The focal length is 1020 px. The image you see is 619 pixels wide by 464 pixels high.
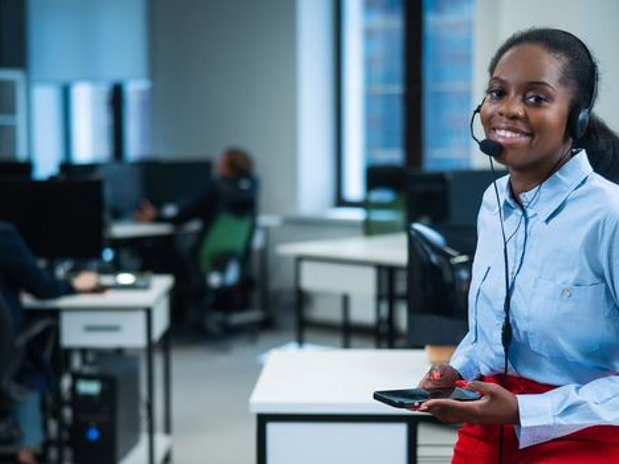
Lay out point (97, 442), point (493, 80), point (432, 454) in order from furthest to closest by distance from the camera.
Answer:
point (97, 442) > point (432, 454) > point (493, 80)

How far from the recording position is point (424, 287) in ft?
8.74

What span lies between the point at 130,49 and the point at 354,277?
4559 mm

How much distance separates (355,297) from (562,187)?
5.61 meters

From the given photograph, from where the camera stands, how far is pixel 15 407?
3.84m

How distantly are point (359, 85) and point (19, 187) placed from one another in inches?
154

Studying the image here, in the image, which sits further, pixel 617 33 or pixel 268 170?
pixel 268 170

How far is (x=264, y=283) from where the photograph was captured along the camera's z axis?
7.32 meters

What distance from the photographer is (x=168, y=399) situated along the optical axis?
4413 millimetres

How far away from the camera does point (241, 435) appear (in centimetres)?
468

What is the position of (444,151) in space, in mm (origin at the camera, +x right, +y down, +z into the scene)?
(965, -573, 7314)

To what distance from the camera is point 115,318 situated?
12.8 ft

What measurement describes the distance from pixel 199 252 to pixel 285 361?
391cm

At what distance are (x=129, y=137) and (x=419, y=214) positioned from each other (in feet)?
16.3

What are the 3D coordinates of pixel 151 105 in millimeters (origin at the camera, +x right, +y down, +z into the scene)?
(-1303, -1046, 8442)

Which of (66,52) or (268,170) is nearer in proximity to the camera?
(268,170)

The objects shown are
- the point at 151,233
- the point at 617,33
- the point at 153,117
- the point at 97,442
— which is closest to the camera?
the point at 97,442

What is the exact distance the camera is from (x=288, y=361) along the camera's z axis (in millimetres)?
2722

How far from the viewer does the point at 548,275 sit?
1.47 meters

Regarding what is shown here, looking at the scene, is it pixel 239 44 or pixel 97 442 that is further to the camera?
pixel 239 44

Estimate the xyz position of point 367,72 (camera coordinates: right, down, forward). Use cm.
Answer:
(44, -120, 766)

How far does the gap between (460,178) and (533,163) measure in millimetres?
2835

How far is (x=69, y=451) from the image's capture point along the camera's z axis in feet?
14.2
